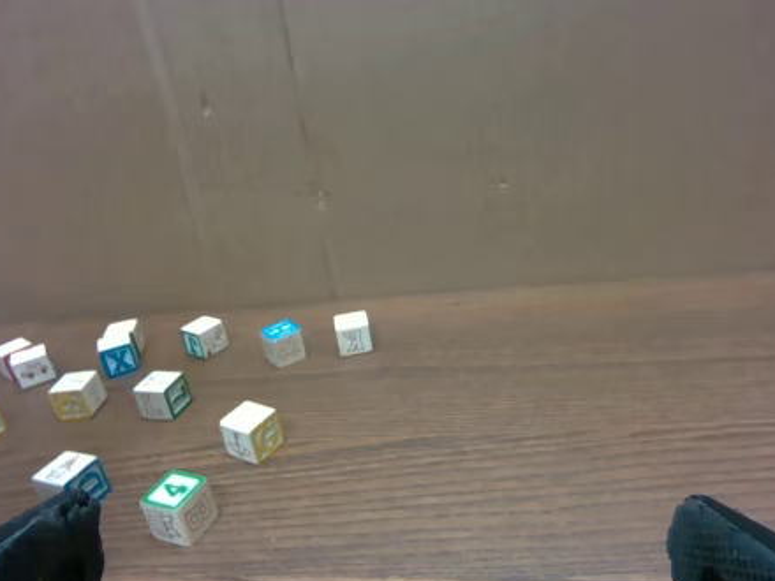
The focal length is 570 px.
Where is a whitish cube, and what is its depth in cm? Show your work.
Pixel: (76, 395)
Opposite edges: (75, 372), (81, 417)
Size in pixels = sqrt((81 - 75)**2 + (417 - 372)**2) = 45 px
Real size ~ 4.0 cm
Depth = focal length * real size / size in pixels = 570 * 4.0 / 45 = 50.7 cm
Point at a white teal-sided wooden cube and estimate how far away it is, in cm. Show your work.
Pixel: (178, 502)
Opposite edges: (153, 535), (206, 481)
Size in pixels = sqrt((206 - 153)**2 + (535 - 481)**2) = 76 px
Real size ~ 4.6 cm
Depth = focal length * real size / size in pixels = 570 * 4.6 / 76 = 34.5 cm
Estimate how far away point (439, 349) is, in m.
0.524
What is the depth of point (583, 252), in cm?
60.2
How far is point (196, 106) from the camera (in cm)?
58.3
